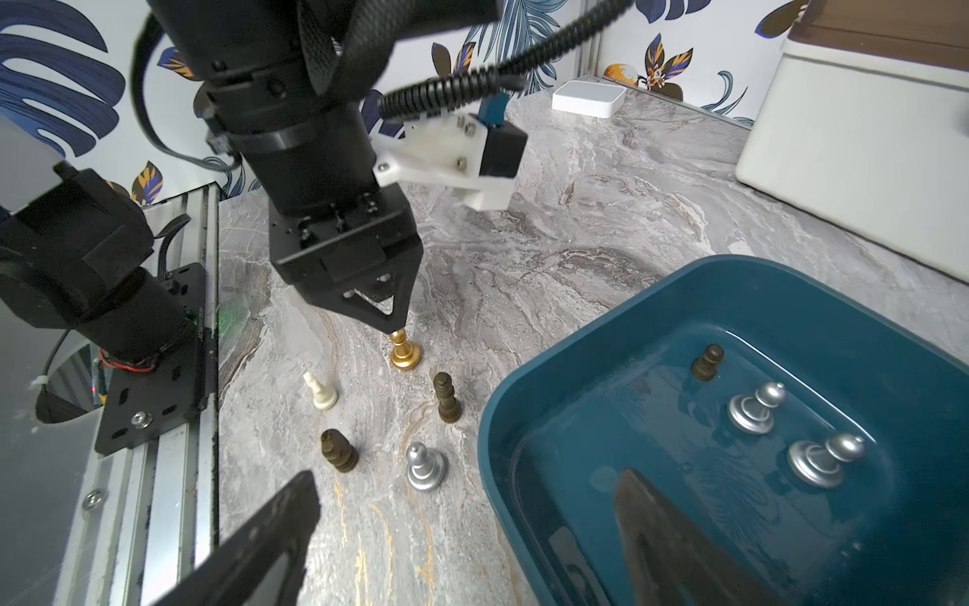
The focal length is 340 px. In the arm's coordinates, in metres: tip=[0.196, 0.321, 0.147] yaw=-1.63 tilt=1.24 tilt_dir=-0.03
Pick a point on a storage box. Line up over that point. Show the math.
Storage box: pixel (629, 315)
Spot straight below the gripper: (489, 570)
Offset right in the picture ≈ 0.099 m
Offset up in the picture ≈ 0.120 m
Picture right, in the arm's axes = (cos(yaw), sin(yaw)) = (cos(-1.63), sin(-1.63)) = (-0.059, -0.998)
Picture up, in the arm's axes = (-sin(yaw), cos(yaw)) = (0.998, -0.059)
Move = offset right × picture right + offset up × picture up = 0.099 × (-0.059, -0.998) + 0.120 × (0.998, -0.059) = (0.114, -0.106) m
New position = tip + move = (0.196, 0.321) + (0.114, -0.106) = (0.310, 0.215) m
Distance to move = √(0.114² + (-0.106)²) = 0.156 m
Lined up to begin with (within 0.02 m)? 0.156 ≥ 0.02, so no
